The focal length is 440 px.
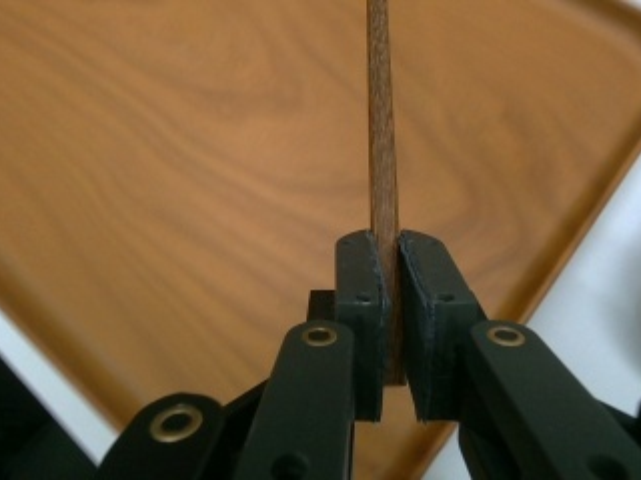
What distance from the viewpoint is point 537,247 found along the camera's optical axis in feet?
0.534

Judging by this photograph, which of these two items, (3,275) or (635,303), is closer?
(635,303)

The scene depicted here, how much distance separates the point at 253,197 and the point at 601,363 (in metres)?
0.146

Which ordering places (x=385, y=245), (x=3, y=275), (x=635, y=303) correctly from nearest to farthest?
1. (x=385, y=245)
2. (x=635, y=303)
3. (x=3, y=275)

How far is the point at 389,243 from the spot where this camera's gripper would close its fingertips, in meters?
0.014

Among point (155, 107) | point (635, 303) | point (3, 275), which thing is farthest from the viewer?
point (155, 107)

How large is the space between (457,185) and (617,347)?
0.276 feet

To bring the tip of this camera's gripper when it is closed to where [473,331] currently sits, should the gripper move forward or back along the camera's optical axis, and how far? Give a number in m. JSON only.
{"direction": "back", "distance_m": 0.041}

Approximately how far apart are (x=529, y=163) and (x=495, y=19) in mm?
77

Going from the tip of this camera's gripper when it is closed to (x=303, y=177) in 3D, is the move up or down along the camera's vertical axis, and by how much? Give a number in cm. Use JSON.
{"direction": "up", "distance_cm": 3.5}

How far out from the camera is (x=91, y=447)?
0.155 m

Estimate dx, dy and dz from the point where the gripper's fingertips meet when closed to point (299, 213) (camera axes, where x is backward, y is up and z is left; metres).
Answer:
(-0.064, 0.019, 0.024)

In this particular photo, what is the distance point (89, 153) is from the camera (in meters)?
0.193

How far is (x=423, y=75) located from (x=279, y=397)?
17.3cm

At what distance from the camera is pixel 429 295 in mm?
77

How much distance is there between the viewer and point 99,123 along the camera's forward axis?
0.198 m

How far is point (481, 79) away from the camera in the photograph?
0.189 metres

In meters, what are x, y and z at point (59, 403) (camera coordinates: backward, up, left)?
(-0.161, -0.059, 0.093)

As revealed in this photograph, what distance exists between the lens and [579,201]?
16.7 centimetres

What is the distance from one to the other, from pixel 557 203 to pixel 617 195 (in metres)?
0.027

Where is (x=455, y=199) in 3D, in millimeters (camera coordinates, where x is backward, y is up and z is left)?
(-172, 17, -55)

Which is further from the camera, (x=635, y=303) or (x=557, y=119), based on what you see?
(x=557, y=119)

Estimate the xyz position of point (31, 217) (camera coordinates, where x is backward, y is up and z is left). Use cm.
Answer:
(-18.6, 1.0, 11.9)

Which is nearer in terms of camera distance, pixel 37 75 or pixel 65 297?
pixel 65 297

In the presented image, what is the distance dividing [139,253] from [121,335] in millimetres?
32

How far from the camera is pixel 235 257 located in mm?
172

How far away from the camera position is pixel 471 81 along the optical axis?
0.189m
